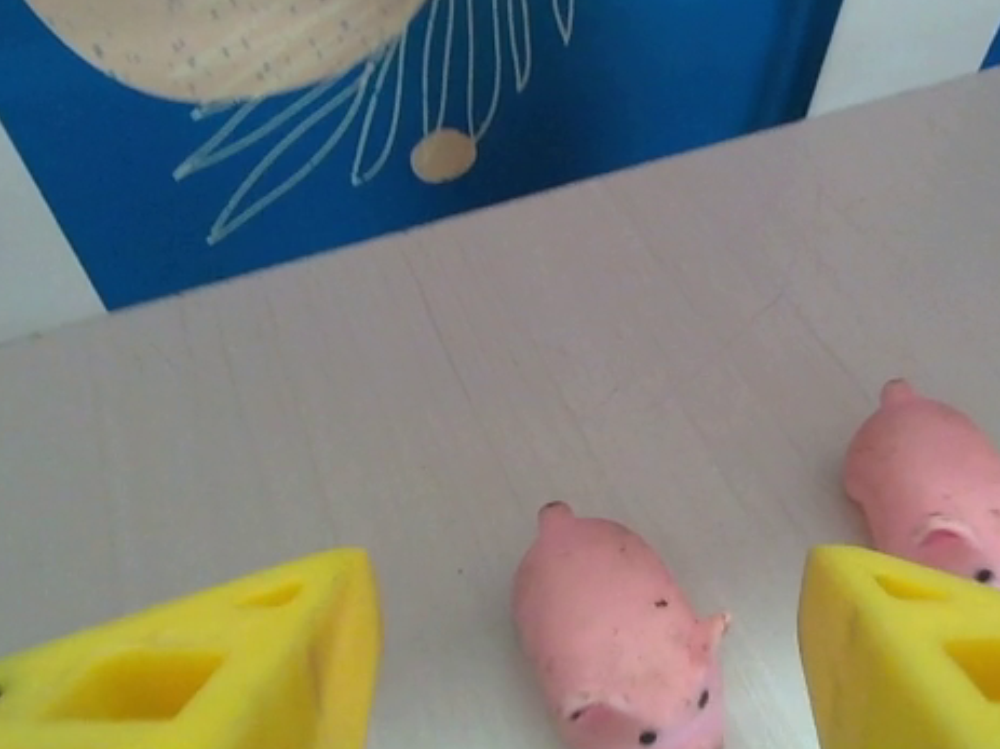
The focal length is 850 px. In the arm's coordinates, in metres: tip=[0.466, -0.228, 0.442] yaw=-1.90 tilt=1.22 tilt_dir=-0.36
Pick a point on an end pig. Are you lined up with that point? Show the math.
End pig: at (618, 655)
Spot straight below the gripper: (564, 746)
Error right in the image ≈ 0.009 m
Error up in the image ≈ 0.011 m
Image right, in the arm's axes = (cos(yaw), sin(yaw)) = (cos(-1.90), sin(-1.90)) = (-0.323, -0.946)
Image up, in the arm's axes = (-sin(yaw), cos(yaw)) = (0.946, -0.323)
Move = error right · image right + error up · image up = 0.009 · (-0.323, -0.946) + 0.011 · (0.946, -0.323) = (0.007, -0.012) m
New position = tip + move = (0.466, -0.228) + (0.007, -0.012) = (0.473, -0.240) m
Length of the move = √(0.007² + (-0.012)²) = 0.014 m
Lined up (within 0.02 m)? 0.014 < 0.02, so yes
